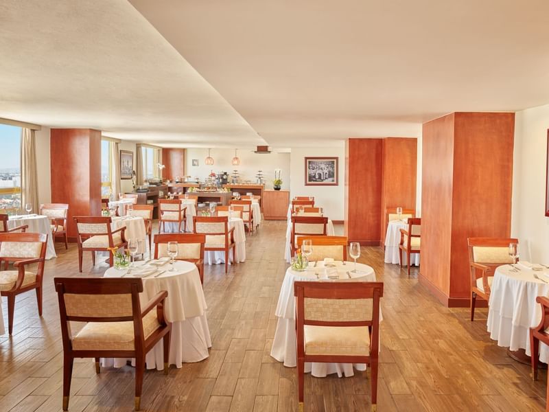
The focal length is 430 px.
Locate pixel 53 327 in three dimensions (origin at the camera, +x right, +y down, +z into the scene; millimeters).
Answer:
(-2387, 1311, 4617)

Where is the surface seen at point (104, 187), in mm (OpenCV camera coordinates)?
(-5274, -565, 13250)

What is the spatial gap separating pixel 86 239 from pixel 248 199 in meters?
7.05

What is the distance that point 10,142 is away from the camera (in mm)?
8938

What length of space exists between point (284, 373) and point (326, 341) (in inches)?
31.7

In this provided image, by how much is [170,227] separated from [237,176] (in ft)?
23.1

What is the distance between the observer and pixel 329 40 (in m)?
2.67

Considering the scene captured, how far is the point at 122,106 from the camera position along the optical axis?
6.61m

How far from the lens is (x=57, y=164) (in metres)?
9.98

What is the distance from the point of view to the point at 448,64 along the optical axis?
3.17 metres

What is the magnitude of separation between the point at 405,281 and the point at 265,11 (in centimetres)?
554

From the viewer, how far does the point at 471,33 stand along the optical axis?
2492 millimetres

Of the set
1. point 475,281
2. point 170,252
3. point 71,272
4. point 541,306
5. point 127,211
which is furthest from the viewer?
point 127,211

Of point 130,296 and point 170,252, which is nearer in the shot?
point 130,296

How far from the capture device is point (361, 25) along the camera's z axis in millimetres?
2396

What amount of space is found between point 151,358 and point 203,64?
7.96 feet

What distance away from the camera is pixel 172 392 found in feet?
10.6

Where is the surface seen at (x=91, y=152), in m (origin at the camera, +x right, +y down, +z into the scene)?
(-4.27, -1.26, 9.96)

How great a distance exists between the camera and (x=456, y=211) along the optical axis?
5.46 meters

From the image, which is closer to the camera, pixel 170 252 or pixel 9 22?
pixel 9 22

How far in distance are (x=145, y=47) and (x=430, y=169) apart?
4413 mm

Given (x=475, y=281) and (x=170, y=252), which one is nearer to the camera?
(x=170, y=252)

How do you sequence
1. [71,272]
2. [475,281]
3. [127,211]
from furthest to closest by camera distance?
[127,211]
[71,272]
[475,281]
